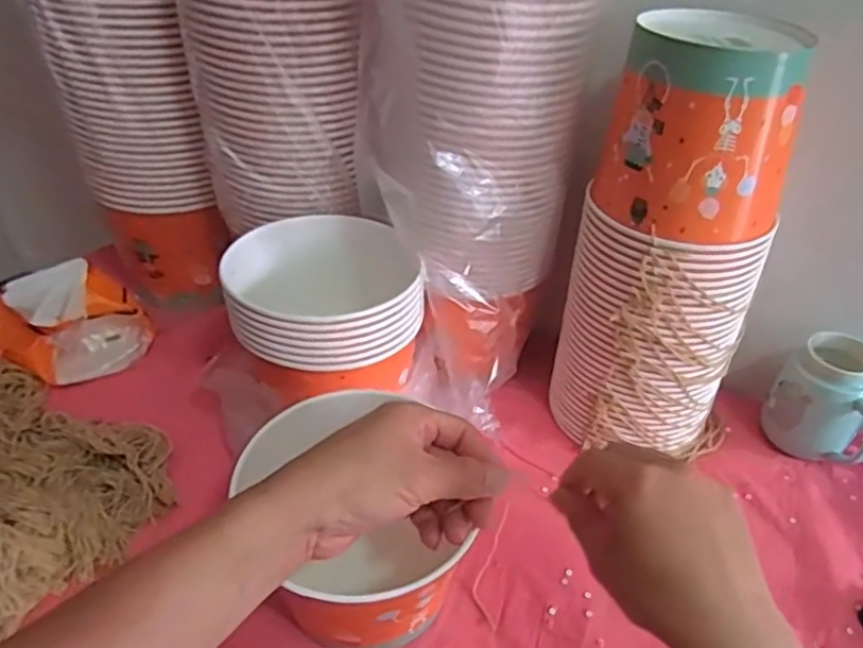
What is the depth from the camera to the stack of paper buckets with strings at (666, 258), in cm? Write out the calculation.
Edge pixels: (723, 12), (632, 444)
Physical size across the line of sight: about 38.9 cm
Size in the image = sqrt((723 - 632)^2 + (444 - 12)^2) = 441 px
Focal length: about 650 px
Depth = focal length * physical size / size in the image = 650 * 38.9 / 441 = 57.3 cm
